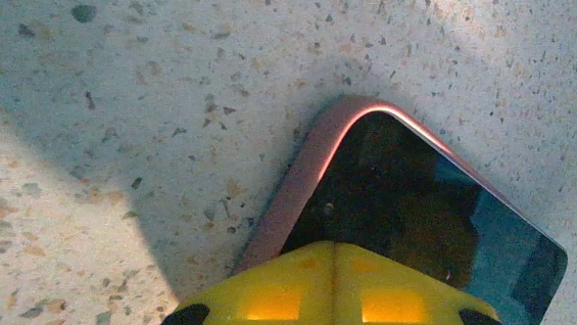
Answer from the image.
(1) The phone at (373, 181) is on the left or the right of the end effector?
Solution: right
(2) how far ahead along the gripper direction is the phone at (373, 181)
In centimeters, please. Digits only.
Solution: 1.5
